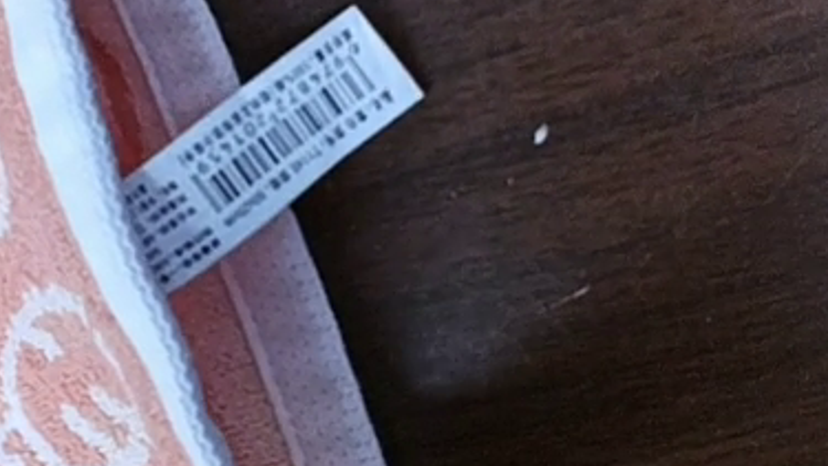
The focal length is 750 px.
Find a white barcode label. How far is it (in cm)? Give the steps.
Position in the image: (336, 91)
Edge pixels: (140, 245), (388, 49)
Size in the image = sqrt((388 - 140)**2 + (245 - 49)**2) = 316 px
Physical size ~ 4.1 cm
Depth = focal length * physical size / size in the image = 750 * 4.1 / 316 = 9.7 cm
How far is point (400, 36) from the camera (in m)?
0.099
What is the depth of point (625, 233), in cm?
8.7
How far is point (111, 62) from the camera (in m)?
0.104
